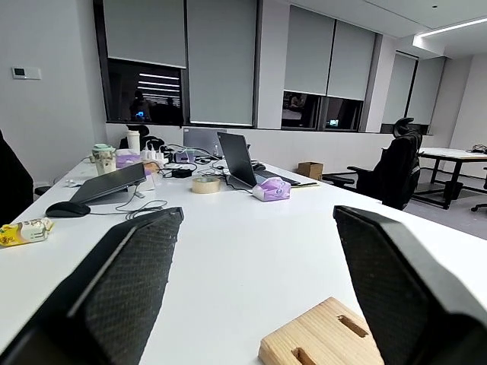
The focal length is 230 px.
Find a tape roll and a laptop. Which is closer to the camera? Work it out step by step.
Tape roll: at (205, 185), depth ≈ 88.7 cm
Laptop: at (237, 159), depth ≈ 104.0 cm
Comparison: 88.7 < 104.0
Closer to the camera: tape roll
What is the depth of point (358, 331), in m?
0.297
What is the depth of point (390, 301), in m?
0.061
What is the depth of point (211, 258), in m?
0.471
